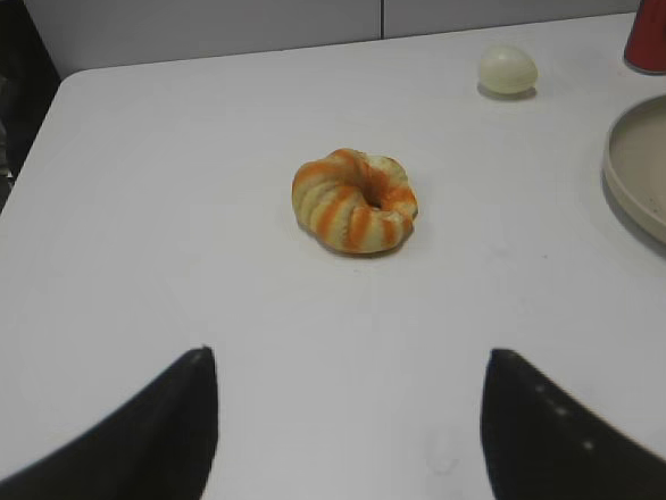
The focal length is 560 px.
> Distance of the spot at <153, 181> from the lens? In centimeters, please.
The depth is 50.5 cm.
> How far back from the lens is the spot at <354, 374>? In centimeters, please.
It's roughly 35.2 cm from the lens.
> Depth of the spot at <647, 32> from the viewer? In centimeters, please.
It's about 53.3 cm away.
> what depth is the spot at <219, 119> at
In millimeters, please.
Its depth is about 558 mm.
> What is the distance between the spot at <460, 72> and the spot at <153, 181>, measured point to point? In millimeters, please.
My estimate is 327 mm.
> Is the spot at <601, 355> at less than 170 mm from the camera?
No.
